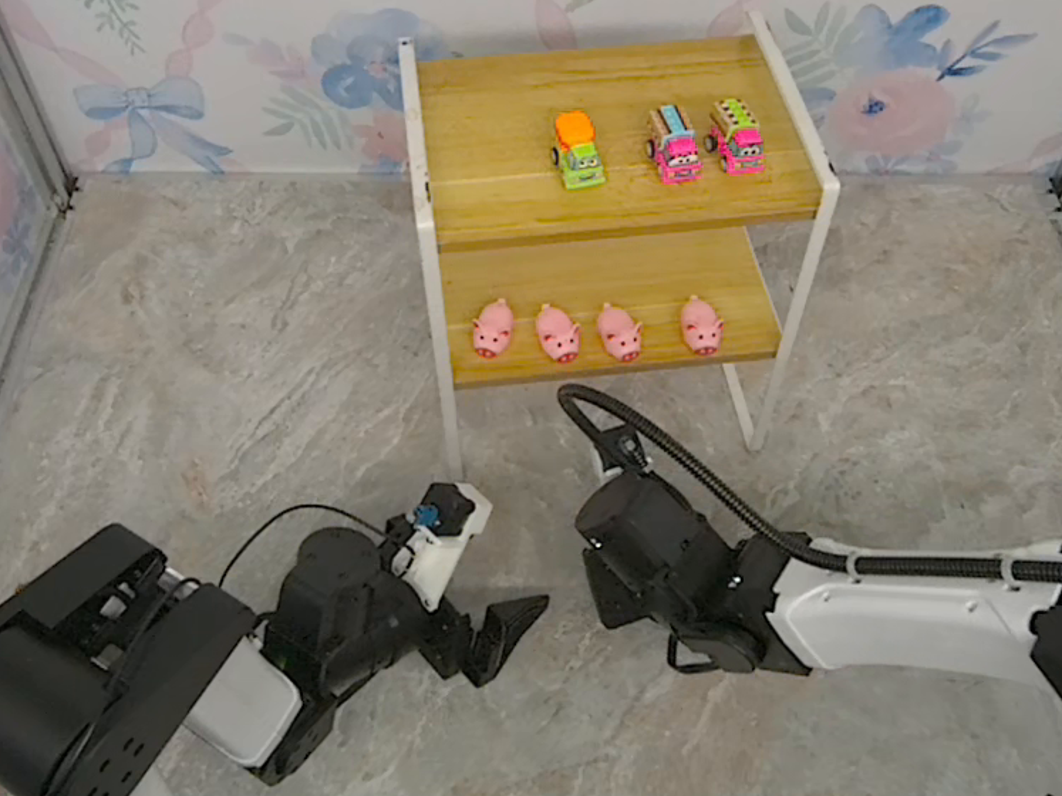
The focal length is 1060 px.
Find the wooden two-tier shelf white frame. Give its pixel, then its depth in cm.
(626, 206), 75.3 cm
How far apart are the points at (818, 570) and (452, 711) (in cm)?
37.0
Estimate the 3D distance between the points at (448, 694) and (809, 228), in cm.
47.2
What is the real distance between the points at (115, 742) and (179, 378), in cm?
63.3
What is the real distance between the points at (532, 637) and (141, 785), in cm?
44.2
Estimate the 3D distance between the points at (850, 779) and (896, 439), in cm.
32.2
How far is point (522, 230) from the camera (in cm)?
73.7
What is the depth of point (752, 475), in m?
0.993
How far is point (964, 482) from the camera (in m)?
0.989
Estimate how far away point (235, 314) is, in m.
1.108
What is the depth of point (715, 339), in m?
0.868
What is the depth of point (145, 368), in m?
1.068
